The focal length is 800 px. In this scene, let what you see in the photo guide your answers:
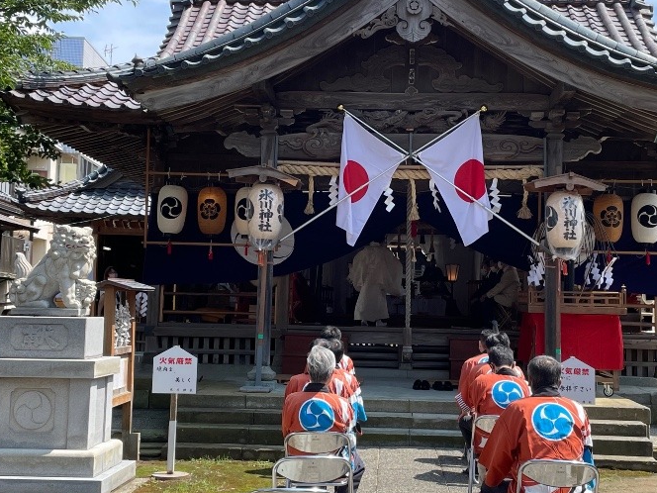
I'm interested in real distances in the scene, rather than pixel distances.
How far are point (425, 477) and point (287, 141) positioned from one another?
5.63 metres

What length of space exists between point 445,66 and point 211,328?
19.7 feet

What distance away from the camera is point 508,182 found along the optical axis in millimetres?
12987

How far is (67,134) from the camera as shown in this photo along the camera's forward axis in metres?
12.6

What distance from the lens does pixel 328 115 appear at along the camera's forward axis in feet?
40.0

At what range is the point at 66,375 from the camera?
794cm

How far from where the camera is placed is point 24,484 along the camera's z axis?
777 cm

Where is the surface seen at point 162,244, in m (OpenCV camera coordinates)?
(-2.65, -0.04, 12.91)

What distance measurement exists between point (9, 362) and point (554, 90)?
7.81m

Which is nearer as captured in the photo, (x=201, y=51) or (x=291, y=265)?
(x=201, y=51)

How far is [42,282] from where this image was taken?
821 cm

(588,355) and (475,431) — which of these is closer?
(475,431)

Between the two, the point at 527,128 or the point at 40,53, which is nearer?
the point at 527,128

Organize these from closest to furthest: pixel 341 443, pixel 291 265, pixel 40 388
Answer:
pixel 341 443 → pixel 40 388 → pixel 291 265

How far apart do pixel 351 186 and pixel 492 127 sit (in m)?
2.56

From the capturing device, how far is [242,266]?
1300 centimetres

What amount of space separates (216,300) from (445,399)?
689 cm

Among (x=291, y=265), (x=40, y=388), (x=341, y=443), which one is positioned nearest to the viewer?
(x=341, y=443)

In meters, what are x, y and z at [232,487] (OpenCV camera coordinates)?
(-1.02, 2.55, 8.54)

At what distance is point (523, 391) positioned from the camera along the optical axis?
23.6 feet

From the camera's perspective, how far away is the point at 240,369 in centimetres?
1360

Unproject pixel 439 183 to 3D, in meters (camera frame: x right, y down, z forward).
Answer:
(1.53, -0.87, 10.94)

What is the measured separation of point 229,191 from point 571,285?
5796mm
